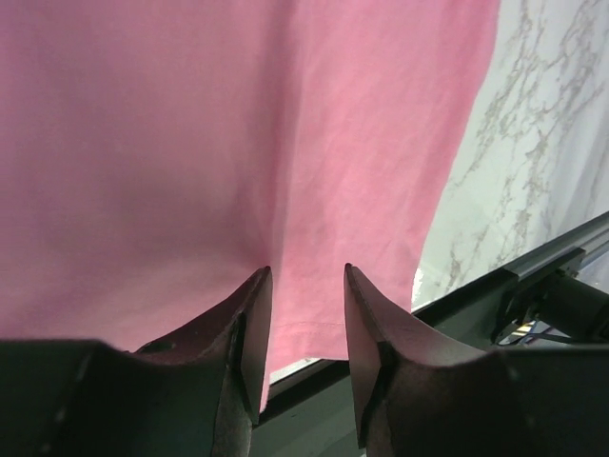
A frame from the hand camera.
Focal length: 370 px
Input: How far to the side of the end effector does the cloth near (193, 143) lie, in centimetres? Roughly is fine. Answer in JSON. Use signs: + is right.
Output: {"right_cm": -4}
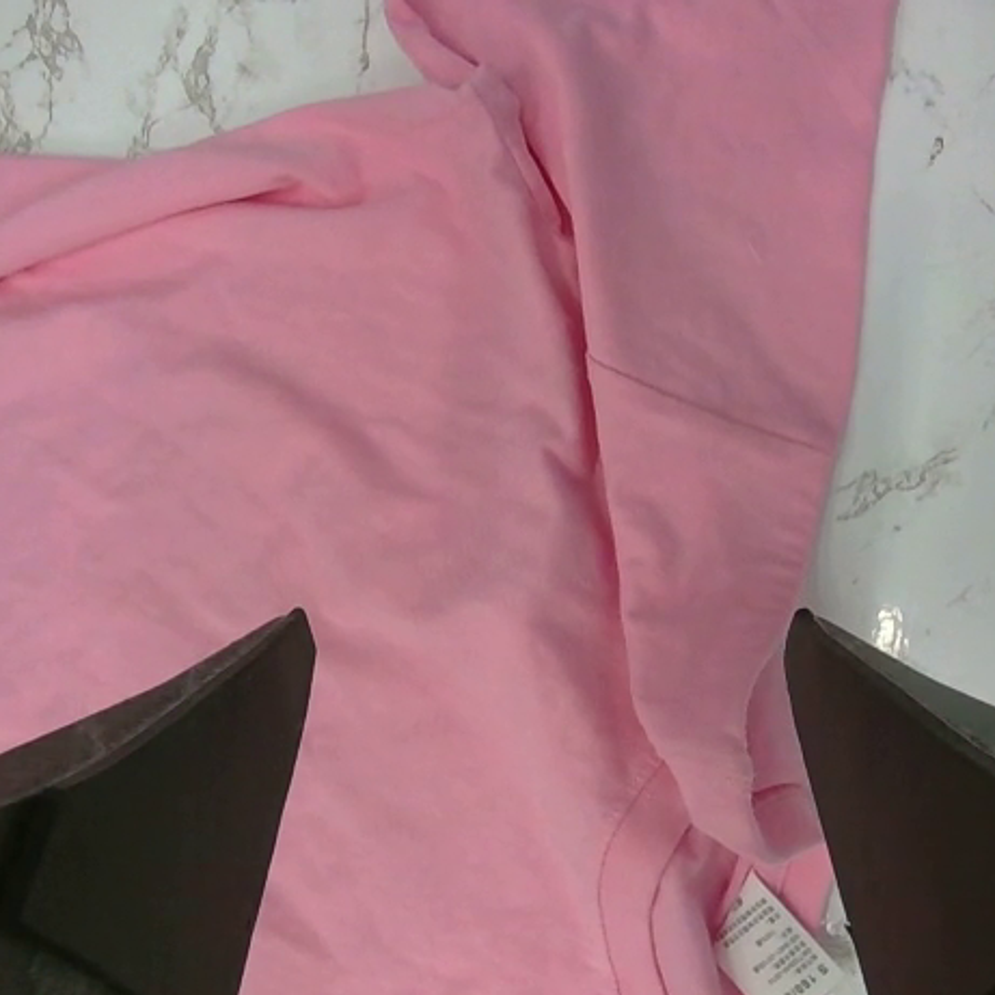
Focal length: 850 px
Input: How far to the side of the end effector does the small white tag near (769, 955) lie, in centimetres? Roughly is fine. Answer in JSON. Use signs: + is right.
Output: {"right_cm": 7}
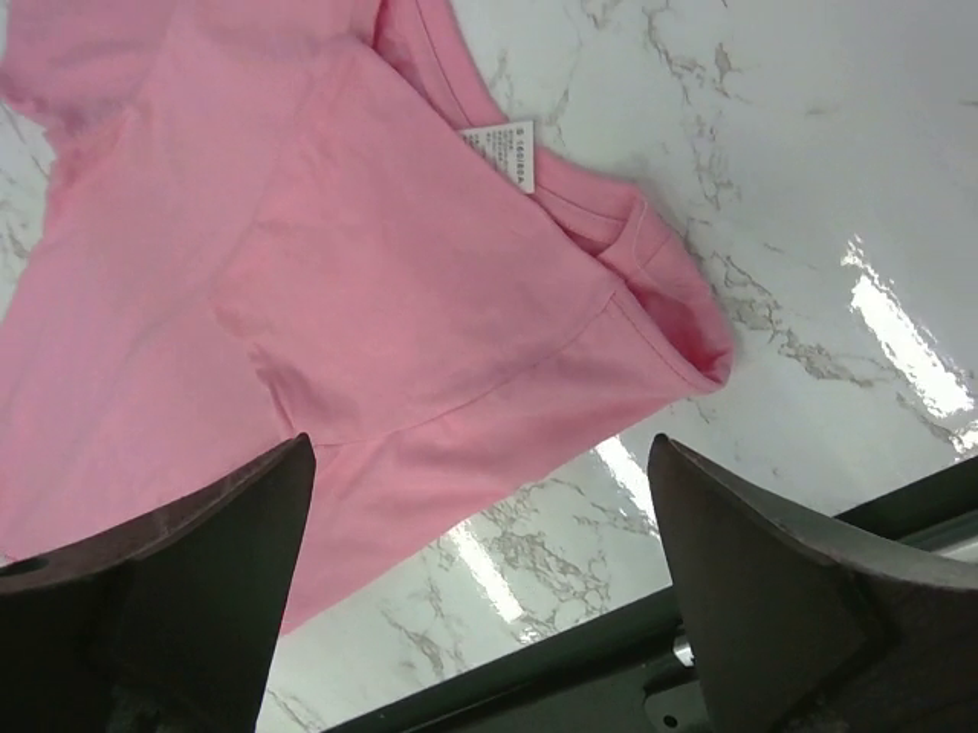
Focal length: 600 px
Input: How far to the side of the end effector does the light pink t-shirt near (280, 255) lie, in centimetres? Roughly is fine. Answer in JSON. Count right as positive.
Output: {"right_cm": -11}
